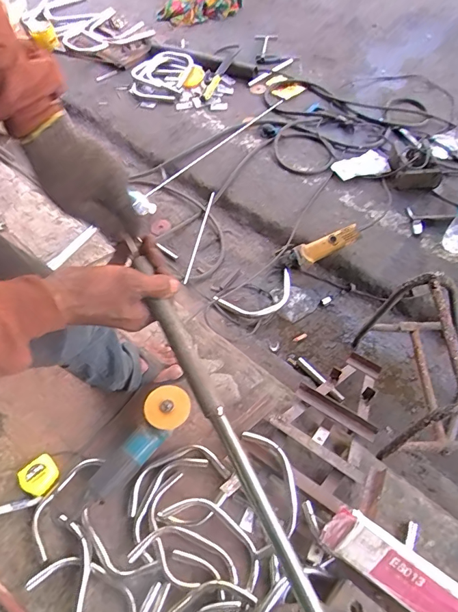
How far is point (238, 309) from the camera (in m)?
1.246
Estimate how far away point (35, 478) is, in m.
0.867
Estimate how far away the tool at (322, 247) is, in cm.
129.5
